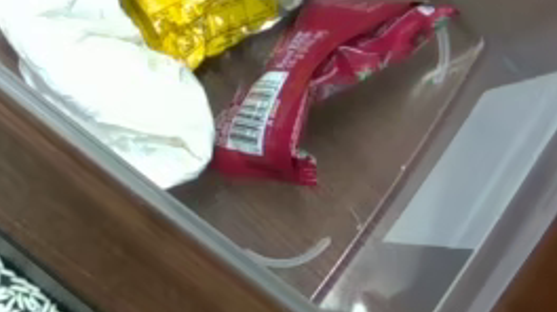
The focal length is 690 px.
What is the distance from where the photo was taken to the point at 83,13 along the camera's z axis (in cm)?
24.3

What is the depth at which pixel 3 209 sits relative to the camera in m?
0.258

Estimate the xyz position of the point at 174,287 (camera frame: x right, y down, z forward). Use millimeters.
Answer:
(-42, 53, 272)

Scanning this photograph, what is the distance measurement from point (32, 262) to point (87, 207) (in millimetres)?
31

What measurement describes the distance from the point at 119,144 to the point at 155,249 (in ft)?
0.166

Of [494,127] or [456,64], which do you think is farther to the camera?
[456,64]

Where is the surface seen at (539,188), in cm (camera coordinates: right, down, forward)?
(8.2, 1.1, 21.8)

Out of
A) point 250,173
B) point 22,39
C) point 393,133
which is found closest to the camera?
point 22,39

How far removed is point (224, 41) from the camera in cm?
27.5

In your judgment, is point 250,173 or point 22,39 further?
point 250,173

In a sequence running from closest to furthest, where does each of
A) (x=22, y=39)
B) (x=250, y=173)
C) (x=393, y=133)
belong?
(x=22, y=39), (x=250, y=173), (x=393, y=133)

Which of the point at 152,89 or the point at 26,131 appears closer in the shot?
the point at 152,89

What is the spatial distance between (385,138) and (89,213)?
0.431 ft

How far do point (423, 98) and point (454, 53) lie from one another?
27mm

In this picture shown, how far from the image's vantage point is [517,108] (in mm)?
262

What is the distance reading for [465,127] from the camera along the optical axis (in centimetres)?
29.0

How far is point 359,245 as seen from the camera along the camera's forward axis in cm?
29.5

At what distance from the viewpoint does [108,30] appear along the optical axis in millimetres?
246

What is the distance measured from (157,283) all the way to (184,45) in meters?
0.095

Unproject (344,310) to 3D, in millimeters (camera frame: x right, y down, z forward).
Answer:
(28, 66, 288)

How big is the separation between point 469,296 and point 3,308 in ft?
0.545

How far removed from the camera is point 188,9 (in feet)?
0.877

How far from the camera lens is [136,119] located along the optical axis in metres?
0.242
